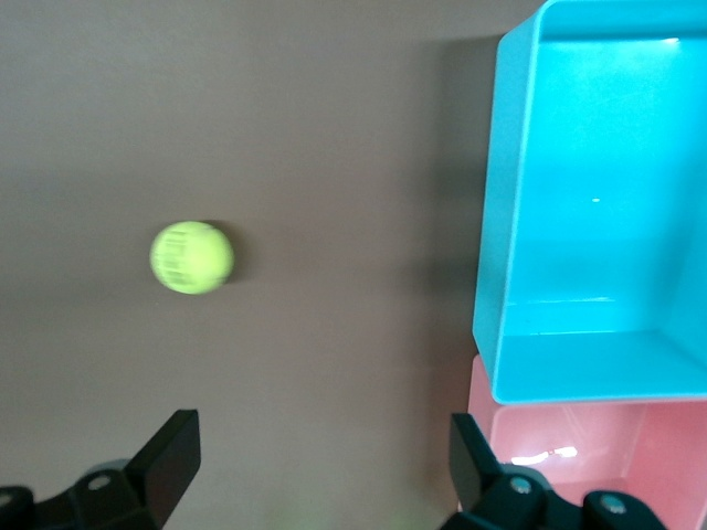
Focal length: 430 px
**Question:** Which vertical line of a 3x3 composition grid lies closer to the blue bin @ column 590, row 311: right or left?
A. right
B. left
**Answer:** A. right

**Question:** If the camera pans right, does the blue bin @ column 590, row 311 leave the frame later or earlier than whatever is at the centre right now?
A. later
B. earlier
**Answer:** A. later

**Question:** After spinning the image half a turn, is the yellow-green tennis ball on the left-hand side?
A. yes
B. no
**Answer:** B. no

